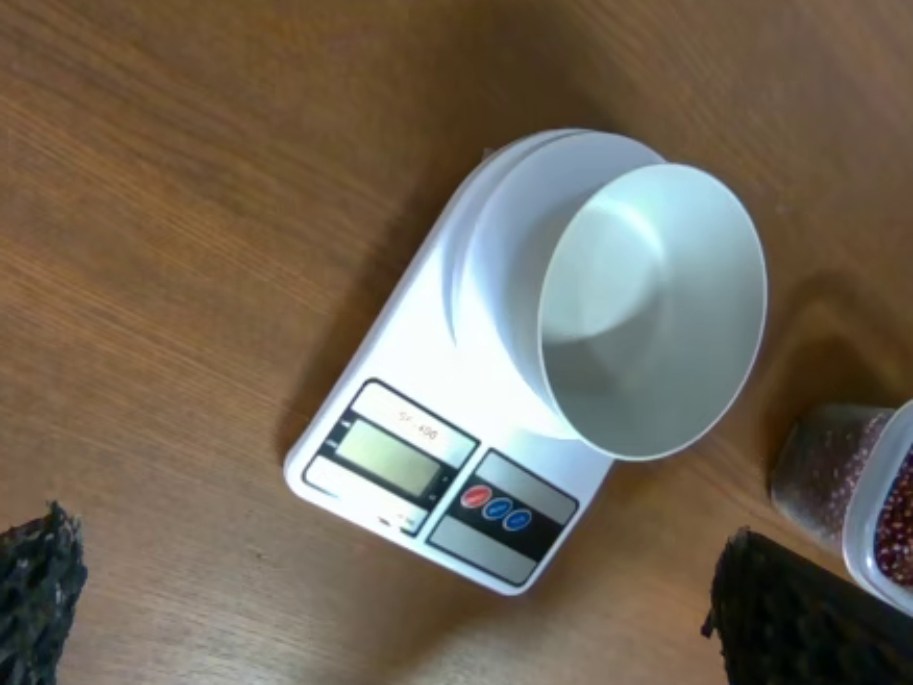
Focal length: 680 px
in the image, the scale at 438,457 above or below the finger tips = Above
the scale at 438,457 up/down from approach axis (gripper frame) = Down: 12.1cm
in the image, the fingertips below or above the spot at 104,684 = Above
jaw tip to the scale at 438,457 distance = 22.1cm
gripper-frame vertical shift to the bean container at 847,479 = Down: 18.0cm
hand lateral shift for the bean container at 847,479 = Right: 25.4cm
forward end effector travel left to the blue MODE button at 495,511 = 18.8cm
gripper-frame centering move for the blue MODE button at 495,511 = Right: 4.2cm; down: 15.7cm
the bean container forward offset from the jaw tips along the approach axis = 23.9cm
